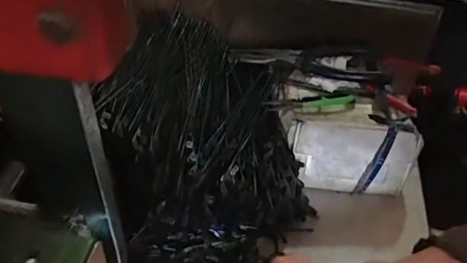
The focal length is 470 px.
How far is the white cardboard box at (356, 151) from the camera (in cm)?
45.4
